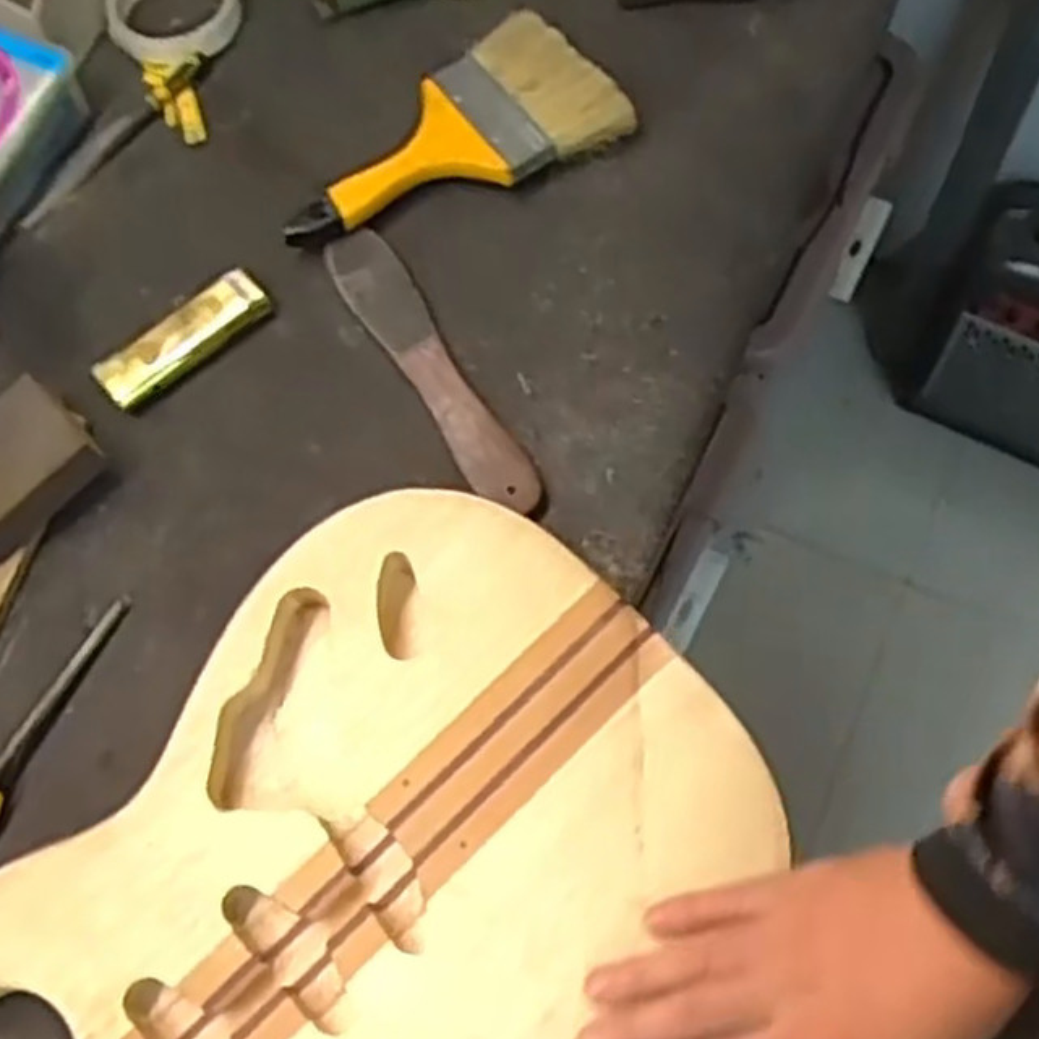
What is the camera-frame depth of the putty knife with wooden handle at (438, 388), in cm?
67.9
